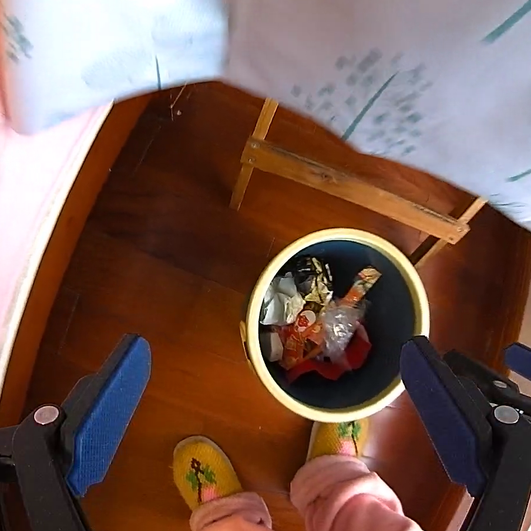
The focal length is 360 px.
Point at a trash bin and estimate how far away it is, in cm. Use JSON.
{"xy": [398, 311], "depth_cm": 48.8}
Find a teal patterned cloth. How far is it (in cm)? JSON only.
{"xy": [460, 9], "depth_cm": 9.4}
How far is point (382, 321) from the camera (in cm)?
51.7
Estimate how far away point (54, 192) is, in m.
0.305
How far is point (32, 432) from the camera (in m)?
0.060
